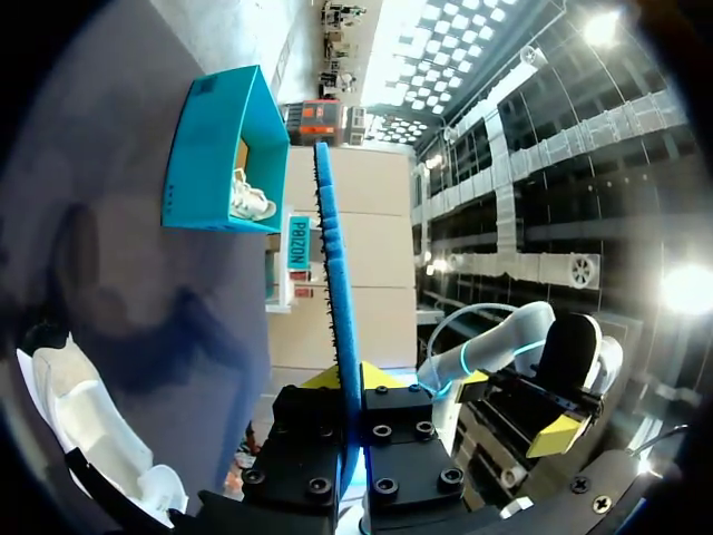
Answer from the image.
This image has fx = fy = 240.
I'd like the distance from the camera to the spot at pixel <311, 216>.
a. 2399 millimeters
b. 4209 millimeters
a. 2399 millimeters
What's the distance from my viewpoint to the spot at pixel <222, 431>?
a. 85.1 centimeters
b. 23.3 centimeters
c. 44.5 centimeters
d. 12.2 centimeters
c. 44.5 centimeters
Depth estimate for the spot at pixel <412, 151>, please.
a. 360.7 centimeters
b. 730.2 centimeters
b. 730.2 centimeters
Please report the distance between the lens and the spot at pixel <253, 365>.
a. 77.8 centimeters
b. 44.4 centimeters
a. 77.8 centimeters
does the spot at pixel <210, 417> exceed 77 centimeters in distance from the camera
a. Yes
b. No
b. No
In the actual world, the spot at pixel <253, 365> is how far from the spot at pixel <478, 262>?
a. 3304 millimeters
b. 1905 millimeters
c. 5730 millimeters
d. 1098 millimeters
c. 5730 millimeters
